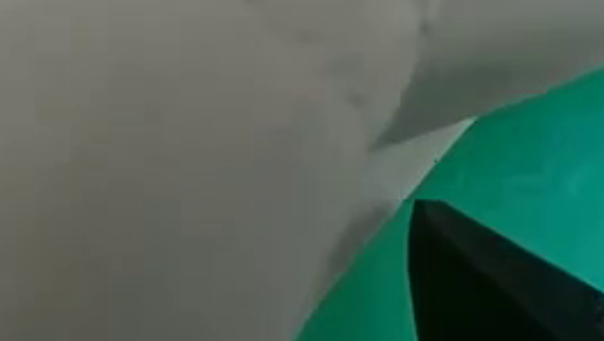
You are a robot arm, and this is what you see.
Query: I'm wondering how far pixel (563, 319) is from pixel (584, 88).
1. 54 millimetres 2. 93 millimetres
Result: 2
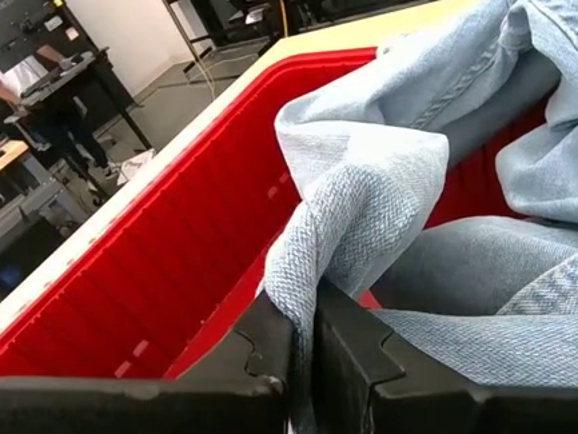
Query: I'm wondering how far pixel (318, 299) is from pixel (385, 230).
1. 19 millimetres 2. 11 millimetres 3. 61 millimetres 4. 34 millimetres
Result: 4
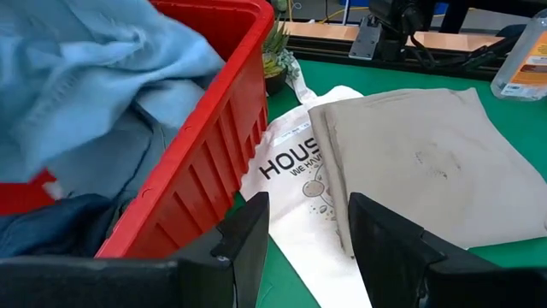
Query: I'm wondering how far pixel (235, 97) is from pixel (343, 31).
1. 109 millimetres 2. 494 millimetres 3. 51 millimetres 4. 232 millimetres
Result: 2
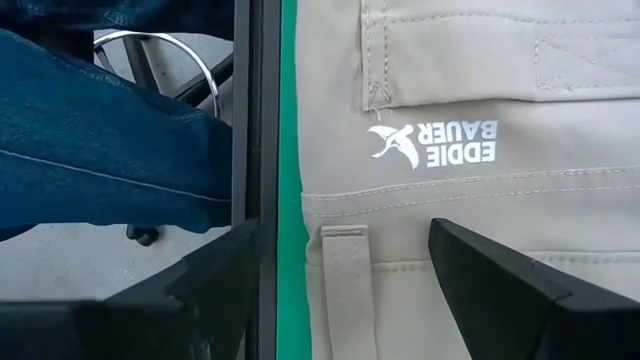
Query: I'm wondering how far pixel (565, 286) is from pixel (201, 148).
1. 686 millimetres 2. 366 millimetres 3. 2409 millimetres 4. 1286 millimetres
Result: 2
